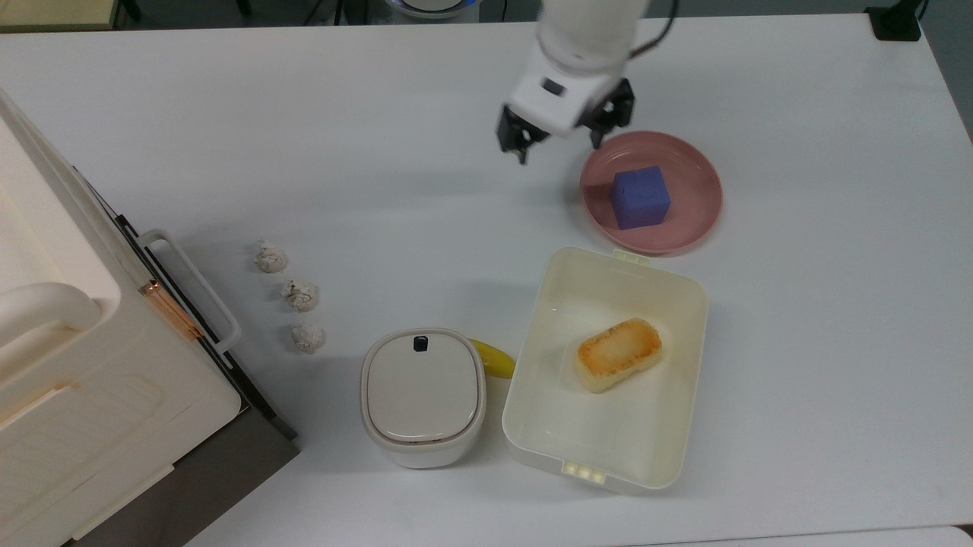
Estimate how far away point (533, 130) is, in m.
0.75
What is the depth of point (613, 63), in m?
0.60
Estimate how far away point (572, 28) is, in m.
0.56
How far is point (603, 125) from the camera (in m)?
0.76
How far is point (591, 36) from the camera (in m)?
0.56
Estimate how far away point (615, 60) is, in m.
0.60
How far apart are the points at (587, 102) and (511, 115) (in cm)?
11.3
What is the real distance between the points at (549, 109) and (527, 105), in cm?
2.0
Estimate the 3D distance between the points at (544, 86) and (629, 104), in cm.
15.9
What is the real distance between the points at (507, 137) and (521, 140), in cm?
2.5
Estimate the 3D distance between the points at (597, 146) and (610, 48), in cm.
23.6
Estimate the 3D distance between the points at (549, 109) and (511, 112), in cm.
11.3
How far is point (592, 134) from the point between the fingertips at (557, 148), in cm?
4.4
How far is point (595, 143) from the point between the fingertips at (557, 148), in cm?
4.6
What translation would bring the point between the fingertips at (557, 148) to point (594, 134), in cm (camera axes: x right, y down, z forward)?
4.2, -1.4, -1.5
